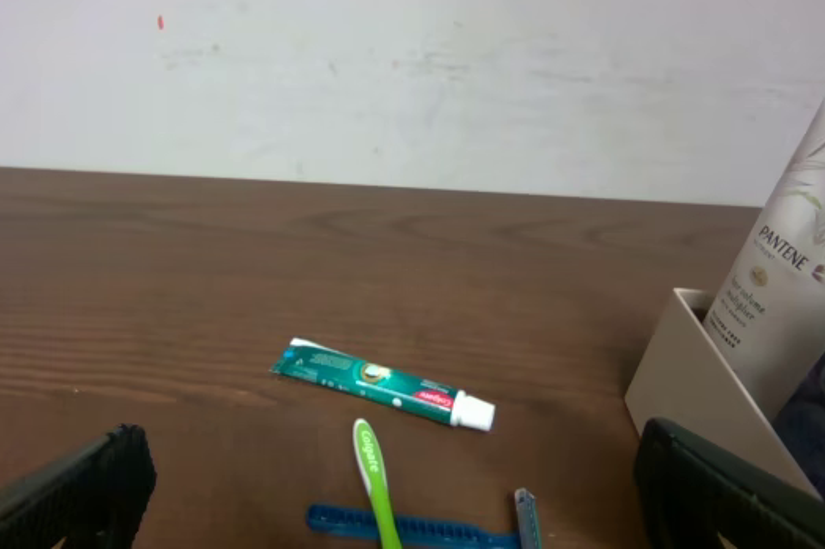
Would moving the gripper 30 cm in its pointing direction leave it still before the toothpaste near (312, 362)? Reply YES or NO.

NO

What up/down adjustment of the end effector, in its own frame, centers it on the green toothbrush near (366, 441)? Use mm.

136 mm down

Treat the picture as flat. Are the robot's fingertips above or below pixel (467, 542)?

above

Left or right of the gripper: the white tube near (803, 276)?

right

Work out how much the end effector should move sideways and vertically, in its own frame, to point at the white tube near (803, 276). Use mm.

186 mm right / 29 mm down

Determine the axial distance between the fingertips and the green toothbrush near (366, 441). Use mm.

~138 mm

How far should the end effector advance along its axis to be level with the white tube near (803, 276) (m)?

~0.127 m

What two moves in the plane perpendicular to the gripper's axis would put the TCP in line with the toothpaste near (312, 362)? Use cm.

4.5 cm left / 13.2 cm down

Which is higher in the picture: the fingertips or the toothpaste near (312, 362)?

the toothpaste near (312, 362)

